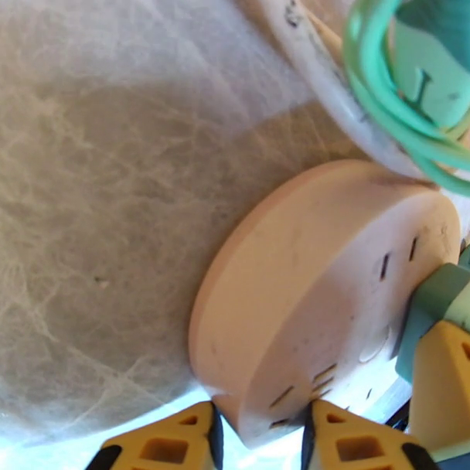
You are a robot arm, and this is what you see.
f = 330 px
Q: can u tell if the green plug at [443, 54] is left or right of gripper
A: right
